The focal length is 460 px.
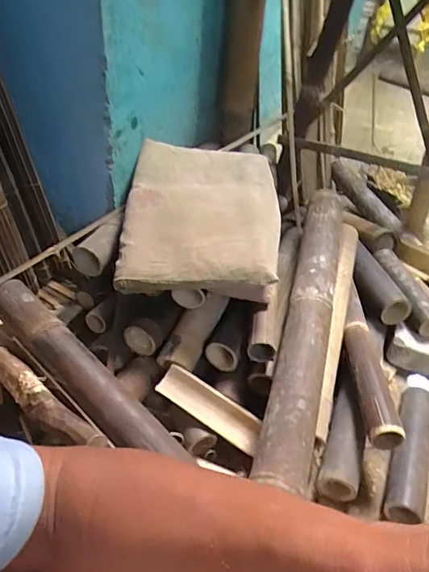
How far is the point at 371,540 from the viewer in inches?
7.34

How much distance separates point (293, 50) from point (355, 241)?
0.532 meters

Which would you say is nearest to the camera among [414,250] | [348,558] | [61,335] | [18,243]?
[348,558]

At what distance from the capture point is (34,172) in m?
0.976

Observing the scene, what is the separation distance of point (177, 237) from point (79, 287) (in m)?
0.305

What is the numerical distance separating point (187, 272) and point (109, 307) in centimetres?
25.6

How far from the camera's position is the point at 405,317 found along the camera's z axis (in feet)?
3.294

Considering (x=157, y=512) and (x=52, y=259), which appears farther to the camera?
(x=52, y=259)

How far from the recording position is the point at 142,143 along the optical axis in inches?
41.82

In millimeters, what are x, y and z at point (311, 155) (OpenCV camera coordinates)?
(288, -389, 1356)

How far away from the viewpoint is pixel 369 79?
2.276 metres

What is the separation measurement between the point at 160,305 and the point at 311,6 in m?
0.909

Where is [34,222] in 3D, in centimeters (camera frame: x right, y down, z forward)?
(-44.8, -15.7, 113.6)

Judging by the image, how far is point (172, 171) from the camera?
3.088ft

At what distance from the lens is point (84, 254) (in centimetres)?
91.1

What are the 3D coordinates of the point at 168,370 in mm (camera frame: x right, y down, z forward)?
(-85, 156, 840)

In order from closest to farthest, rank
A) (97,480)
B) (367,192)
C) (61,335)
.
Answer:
(97,480), (61,335), (367,192)

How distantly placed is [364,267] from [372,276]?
0.097 ft

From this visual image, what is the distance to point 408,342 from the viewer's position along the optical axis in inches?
39.11

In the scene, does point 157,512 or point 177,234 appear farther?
point 177,234

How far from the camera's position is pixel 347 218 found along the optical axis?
116.0 centimetres

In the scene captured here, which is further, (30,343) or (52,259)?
(52,259)
